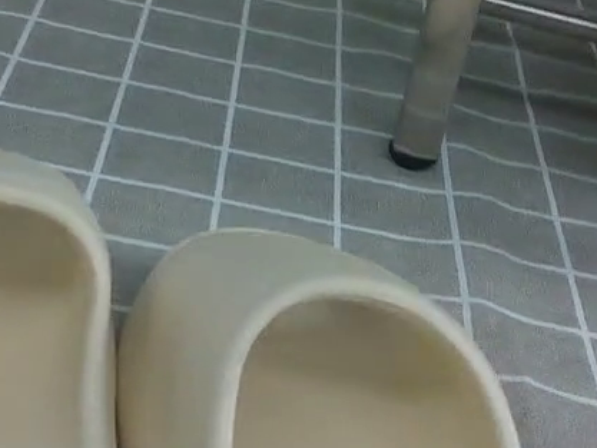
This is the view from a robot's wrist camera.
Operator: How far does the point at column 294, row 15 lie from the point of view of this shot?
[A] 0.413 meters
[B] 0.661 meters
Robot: [B]
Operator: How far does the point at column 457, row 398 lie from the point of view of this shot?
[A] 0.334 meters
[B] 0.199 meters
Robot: [A]
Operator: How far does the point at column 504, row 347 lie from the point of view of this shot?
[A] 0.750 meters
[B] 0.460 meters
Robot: [B]
